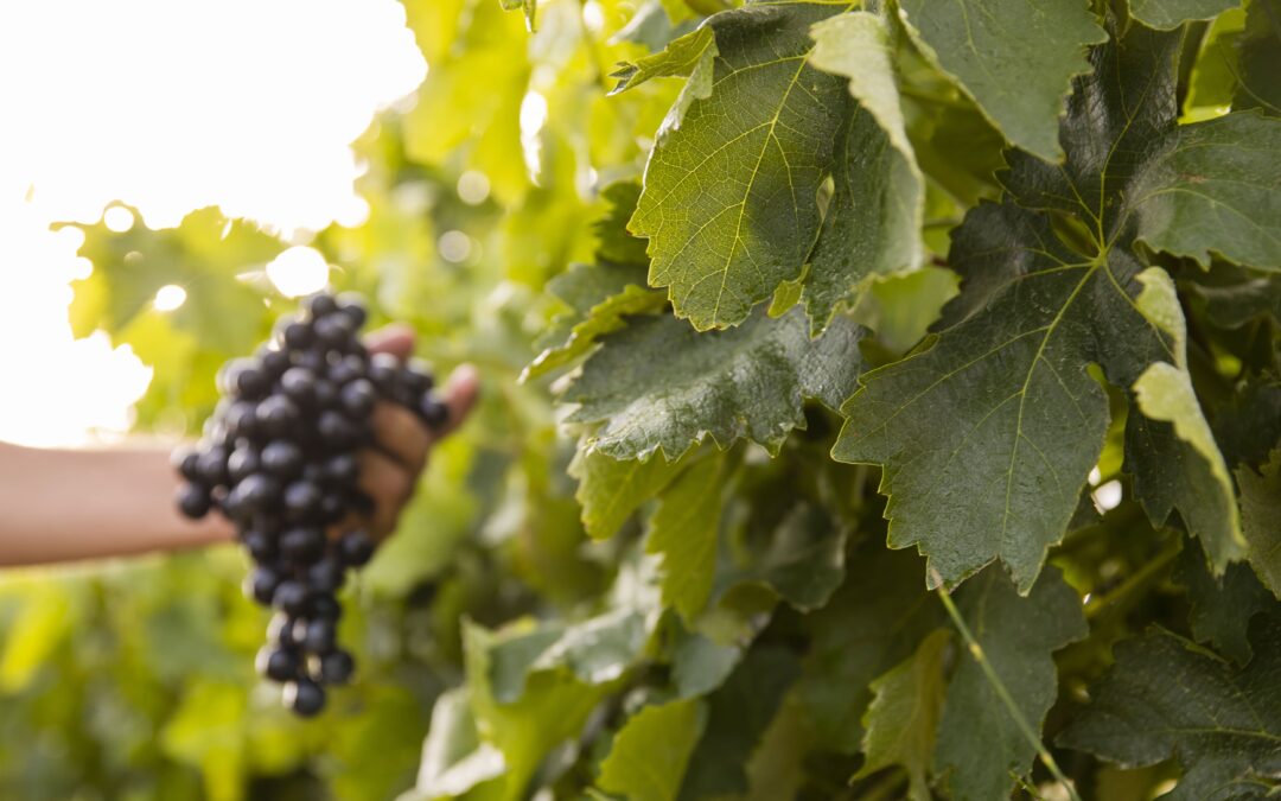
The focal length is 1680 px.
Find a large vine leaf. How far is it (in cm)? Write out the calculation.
Pixel: (1037, 345)
Endpoints: (944, 579), (1155, 33)
Size in the image = √((1155 − 944)² + (579 − 33)²) = 585 px
Real size ≈ 17.1 cm
Depth = focal length × real size / size in the image = 1680 × 17.1 / 585 = 49.1 cm
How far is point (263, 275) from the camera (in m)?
1.053
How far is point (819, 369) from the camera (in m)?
0.513
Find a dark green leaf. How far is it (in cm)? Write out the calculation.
Pixel: (709, 383)
Endpoints: (566, 401), (859, 361)
Size in the image = √((859 − 566)² + (401 − 361)²) = 296 px
Real size ≈ 9.1 cm
Depth = focal length × real size / size in the image = 1680 × 9.1 / 296 = 51.6 cm
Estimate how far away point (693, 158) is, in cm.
48.4
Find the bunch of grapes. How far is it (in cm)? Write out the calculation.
Pixel: (301, 478)
Endpoints: (286, 701), (317, 298)
Size in the image = √((317 − 286)² + (701 − 298)²) = 404 px
Real size ≈ 19.9 cm
Depth = focal length × real size / size in the image = 1680 × 19.9 / 404 = 82.8 cm
